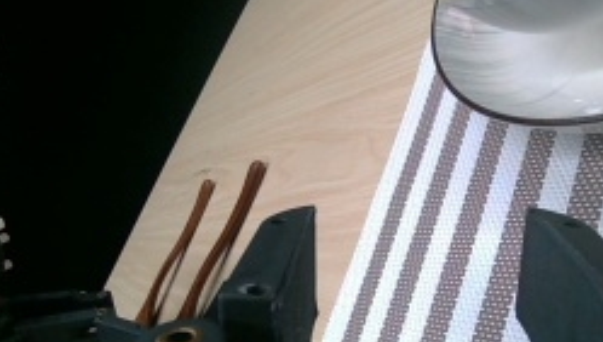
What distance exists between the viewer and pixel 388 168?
247mm

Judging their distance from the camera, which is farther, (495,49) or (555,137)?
(495,49)

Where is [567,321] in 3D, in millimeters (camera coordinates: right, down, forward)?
(41, 23, 75)

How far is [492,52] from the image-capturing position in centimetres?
19.0

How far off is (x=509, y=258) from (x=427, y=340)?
0.040 m

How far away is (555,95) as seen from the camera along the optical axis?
161 millimetres

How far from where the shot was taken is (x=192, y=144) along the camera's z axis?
62.0cm

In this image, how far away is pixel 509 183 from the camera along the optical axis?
0.175 meters

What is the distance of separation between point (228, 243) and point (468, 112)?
0.206 m

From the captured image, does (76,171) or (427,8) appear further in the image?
(76,171)

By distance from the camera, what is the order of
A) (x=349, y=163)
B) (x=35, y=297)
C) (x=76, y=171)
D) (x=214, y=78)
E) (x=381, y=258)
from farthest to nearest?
(x=76, y=171) → (x=214, y=78) → (x=35, y=297) → (x=349, y=163) → (x=381, y=258)

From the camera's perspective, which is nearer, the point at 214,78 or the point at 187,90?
the point at 214,78

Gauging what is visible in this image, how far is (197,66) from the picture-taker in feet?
4.387

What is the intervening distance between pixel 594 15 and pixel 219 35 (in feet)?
4.270

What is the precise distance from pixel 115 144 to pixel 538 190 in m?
1.184

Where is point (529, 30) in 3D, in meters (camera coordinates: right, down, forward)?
(0.063, -0.039, 0.142)

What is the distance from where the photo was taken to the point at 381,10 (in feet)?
1.147

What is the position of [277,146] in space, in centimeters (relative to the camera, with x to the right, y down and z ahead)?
(-1.6, -1.7, 38.7)

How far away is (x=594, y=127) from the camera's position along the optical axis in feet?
0.395

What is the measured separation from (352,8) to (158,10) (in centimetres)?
99.8

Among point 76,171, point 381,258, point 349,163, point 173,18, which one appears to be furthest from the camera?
point 173,18

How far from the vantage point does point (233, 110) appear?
0.544 m

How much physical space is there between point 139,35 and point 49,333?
107.4cm
